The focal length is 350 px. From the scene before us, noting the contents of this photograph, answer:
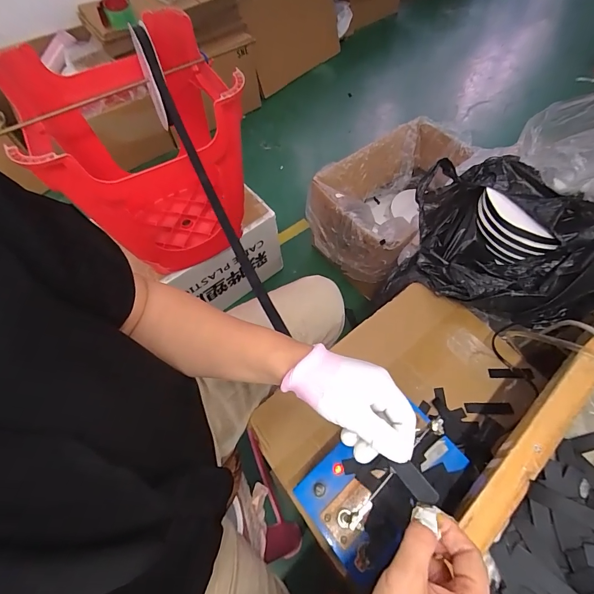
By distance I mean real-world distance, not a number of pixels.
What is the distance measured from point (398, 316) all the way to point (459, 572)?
0.422 meters

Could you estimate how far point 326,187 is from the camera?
101.9 centimetres

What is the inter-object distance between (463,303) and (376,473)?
36.4cm

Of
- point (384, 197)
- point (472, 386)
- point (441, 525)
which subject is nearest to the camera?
point (441, 525)

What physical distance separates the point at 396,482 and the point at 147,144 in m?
1.521

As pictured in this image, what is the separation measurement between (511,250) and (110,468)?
70.0 cm

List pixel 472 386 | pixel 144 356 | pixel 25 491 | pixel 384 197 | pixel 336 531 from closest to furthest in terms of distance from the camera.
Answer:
pixel 25 491 → pixel 144 356 → pixel 336 531 → pixel 472 386 → pixel 384 197

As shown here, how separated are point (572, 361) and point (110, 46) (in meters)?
1.607

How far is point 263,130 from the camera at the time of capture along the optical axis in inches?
69.78

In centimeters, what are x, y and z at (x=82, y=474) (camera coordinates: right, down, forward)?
(-11.9, 9.7, 21.7)

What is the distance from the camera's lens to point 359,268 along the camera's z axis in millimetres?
1032

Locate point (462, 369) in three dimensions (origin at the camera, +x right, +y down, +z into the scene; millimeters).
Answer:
(281, 118, 604)

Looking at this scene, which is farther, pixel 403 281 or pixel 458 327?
pixel 403 281

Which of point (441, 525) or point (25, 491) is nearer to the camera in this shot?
point (25, 491)

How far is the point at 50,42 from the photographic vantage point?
1.233m

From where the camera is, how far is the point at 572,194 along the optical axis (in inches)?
22.78

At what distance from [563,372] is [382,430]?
22.9 cm

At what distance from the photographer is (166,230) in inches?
38.12

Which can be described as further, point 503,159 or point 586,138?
point 503,159

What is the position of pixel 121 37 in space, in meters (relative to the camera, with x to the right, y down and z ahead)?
(-0.614, -0.915, 1.167)

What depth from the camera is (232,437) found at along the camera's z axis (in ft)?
1.828

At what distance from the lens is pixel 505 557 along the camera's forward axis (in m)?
0.334

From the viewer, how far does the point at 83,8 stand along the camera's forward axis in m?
1.218
